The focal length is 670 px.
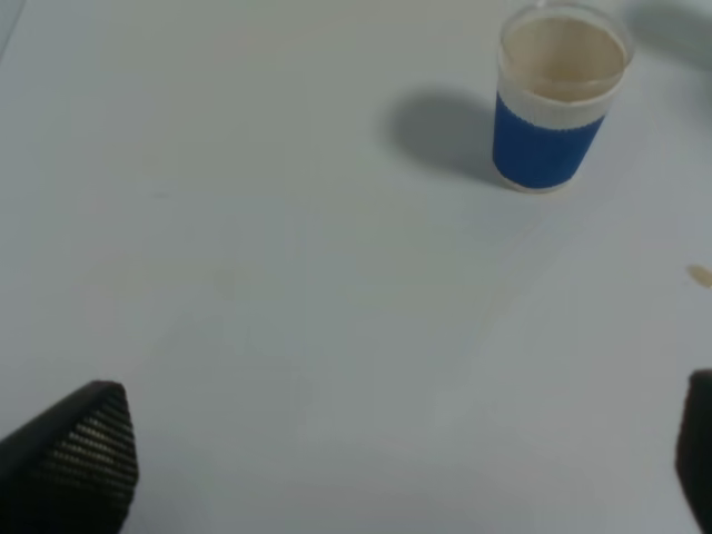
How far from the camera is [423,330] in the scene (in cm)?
37.0

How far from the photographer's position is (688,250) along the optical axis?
40.0cm

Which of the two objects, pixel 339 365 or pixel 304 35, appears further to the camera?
pixel 304 35

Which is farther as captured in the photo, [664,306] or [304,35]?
[304,35]

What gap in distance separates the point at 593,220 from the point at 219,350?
0.24 m

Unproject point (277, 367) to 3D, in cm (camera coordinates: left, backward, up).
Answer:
(4.1, -35.7, -5.5)

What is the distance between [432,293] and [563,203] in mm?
111

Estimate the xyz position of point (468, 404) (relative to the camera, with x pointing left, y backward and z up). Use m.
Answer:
(-0.057, -0.341, -0.071)

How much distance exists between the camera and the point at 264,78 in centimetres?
49.9

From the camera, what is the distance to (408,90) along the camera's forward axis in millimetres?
489

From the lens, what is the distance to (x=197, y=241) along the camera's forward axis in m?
0.41

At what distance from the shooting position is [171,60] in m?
0.51

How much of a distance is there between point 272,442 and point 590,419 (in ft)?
0.51

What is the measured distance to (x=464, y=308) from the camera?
1.241 ft

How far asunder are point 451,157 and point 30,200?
27.4 centimetres

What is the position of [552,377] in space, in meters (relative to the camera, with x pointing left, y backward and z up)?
(-0.101, -0.349, -0.059)

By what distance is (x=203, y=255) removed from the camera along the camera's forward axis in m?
0.41

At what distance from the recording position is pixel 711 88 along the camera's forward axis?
0.48 m

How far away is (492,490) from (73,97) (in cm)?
39.3

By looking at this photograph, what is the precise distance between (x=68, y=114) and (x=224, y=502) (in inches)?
12.24
